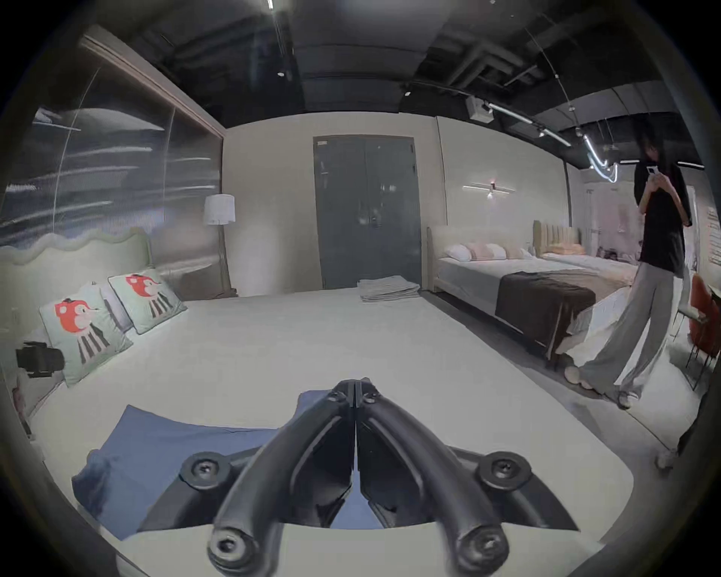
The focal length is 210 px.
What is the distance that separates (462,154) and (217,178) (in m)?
3.673

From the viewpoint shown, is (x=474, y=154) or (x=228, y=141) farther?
(x=474, y=154)

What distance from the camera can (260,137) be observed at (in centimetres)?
233.8

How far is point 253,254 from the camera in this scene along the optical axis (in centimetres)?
269.2

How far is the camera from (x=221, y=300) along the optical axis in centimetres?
124.6

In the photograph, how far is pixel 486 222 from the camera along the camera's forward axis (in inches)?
116.21

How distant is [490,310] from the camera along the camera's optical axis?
65.37 inches

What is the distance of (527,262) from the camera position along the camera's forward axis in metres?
2.124

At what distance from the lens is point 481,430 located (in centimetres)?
28.4

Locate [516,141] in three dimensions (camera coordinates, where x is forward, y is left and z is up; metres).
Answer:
(2.670, -2.959, 2.814)

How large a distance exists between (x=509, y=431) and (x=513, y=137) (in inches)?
186.70

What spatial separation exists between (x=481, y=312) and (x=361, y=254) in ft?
5.590

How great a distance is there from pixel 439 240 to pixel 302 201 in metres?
1.928

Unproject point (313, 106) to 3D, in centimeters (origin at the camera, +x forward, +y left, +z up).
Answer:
(220.1, 65.6, 254.2)

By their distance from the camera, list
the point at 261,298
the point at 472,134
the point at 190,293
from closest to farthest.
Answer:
the point at 261,298 → the point at 190,293 → the point at 472,134

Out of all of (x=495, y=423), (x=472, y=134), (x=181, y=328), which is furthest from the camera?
(x=472, y=134)

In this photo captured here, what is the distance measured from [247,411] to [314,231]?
2631 millimetres

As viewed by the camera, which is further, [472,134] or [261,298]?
[472,134]

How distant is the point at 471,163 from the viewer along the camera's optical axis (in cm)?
272.3

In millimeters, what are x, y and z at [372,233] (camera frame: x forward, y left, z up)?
(2850, -165, 774)

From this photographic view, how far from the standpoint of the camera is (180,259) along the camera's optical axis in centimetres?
162.7

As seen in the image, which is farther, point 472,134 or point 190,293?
point 472,134

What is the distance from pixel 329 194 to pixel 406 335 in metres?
2.509
